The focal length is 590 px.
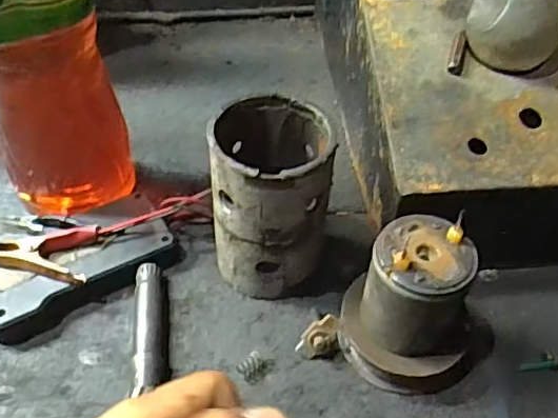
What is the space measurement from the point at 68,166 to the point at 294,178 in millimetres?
160

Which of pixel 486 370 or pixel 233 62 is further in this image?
pixel 233 62

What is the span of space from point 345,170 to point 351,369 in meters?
0.173

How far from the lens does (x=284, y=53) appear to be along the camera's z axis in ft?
1.907

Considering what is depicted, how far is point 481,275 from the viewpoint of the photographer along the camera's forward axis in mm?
388

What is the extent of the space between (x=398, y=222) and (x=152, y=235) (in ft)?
0.533

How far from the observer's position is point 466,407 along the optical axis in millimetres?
323

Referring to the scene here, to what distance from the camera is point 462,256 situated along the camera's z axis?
29.2 centimetres

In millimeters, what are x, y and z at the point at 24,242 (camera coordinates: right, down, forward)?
(-152, 20, 357)

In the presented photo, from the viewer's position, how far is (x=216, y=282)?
0.377 metres

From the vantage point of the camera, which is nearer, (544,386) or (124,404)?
(124,404)

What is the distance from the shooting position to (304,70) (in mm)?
562

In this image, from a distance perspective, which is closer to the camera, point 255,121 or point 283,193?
point 283,193

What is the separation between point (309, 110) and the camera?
1.089 feet

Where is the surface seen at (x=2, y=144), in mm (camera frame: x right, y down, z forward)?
(-170, -39, 367)

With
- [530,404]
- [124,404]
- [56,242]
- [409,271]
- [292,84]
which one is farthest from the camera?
[292,84]

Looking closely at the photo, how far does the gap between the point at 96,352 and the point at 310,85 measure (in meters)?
0.315

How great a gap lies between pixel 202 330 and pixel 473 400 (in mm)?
159

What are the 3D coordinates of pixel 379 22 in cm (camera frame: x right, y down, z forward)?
(6.7, -12.3, 39.4)

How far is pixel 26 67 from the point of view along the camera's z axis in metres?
0.327

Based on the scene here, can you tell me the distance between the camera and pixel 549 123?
14.18 inches

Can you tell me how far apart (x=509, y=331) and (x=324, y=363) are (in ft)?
0.377

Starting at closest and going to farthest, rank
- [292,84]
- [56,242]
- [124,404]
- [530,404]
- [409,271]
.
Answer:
[124,404], [409,271], [530,404], [56,242], [292,84]
